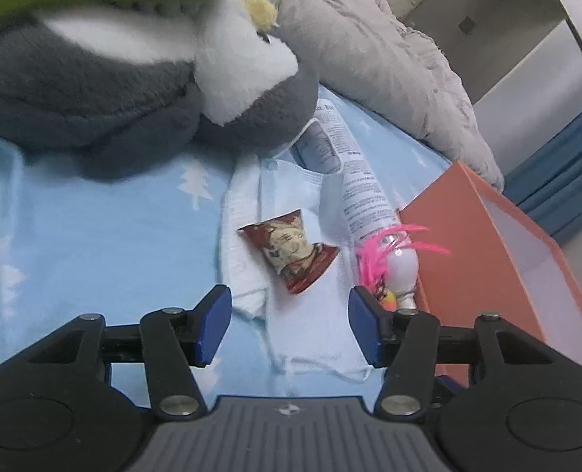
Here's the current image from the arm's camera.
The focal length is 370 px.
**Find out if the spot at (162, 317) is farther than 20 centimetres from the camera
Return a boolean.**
false

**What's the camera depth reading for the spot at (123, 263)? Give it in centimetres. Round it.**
I'd say 20 centimetres.

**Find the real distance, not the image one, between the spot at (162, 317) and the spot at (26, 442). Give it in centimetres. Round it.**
Close to 6 centimetres.

